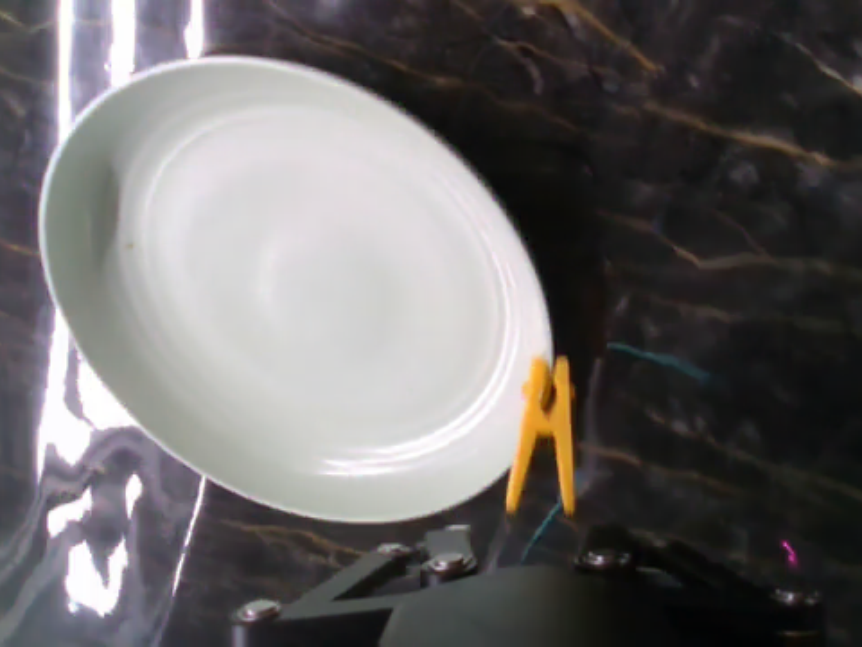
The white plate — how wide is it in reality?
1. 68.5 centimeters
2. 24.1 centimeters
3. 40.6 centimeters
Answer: 2
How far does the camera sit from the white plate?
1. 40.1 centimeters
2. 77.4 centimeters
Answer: 1
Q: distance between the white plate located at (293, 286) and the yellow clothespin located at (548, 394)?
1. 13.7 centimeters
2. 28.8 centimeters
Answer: 1
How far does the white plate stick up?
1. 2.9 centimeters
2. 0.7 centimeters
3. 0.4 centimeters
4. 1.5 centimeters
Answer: 1
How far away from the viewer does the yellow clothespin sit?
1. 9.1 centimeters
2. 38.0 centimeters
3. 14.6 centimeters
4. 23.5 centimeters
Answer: 2
